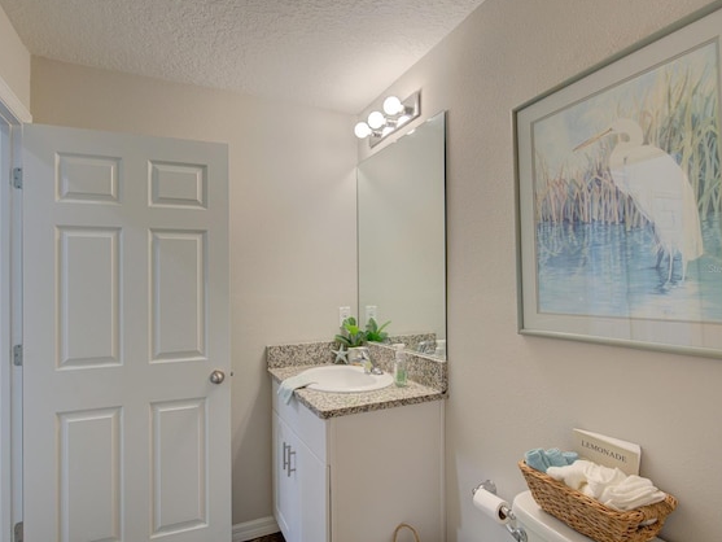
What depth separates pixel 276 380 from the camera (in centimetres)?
200

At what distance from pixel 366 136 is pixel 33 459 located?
6.89ft

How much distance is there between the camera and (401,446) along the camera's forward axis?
163 centimetres

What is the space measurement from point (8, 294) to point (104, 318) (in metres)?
0.34

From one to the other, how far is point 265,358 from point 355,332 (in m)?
0.53

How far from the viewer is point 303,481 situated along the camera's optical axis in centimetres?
168

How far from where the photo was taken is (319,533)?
1528mm

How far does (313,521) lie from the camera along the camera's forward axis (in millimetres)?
1586

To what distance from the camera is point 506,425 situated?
142cm

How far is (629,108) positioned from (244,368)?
76.4 inches

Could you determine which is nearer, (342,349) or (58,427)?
(58,427)

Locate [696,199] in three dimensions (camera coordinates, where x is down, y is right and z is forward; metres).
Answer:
(-0.16, 0.75, 0.93)

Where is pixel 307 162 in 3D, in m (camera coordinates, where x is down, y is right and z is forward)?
(-0.64, -0.32, 2.31)

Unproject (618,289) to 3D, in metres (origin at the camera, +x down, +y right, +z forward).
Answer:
(0.05, 0.68, 1.09)

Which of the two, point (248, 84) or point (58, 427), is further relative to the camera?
point (248, 84)

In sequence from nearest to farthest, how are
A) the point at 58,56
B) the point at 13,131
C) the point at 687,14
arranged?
the point at 687,14 → the point at 13,131 → the point at 58,56

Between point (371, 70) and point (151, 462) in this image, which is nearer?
point (151, 462)

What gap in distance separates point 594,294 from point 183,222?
157cm

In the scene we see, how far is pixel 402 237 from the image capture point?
2039mm

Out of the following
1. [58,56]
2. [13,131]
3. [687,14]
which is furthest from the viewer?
[58,56]

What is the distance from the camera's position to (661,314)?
997 mm

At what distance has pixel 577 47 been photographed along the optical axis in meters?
1.20

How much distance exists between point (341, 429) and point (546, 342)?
79 centimetres
